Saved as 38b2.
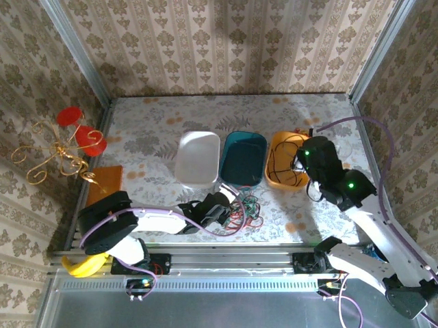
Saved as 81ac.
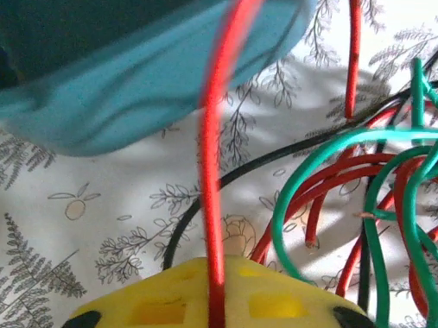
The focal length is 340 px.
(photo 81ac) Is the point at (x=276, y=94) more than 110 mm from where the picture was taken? yes
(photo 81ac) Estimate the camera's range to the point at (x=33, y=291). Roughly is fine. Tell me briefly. I'd estimate 127 mm.
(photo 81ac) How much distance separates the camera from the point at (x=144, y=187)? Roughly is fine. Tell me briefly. 136 mm from the camera.
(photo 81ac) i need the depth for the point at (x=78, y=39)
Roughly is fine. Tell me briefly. I'd estimate 162 mm.
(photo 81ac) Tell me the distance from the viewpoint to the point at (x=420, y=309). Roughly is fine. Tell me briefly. I'd say 111 mm.
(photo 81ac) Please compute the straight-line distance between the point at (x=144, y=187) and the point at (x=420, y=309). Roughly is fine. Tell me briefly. Looks like 105 mm.
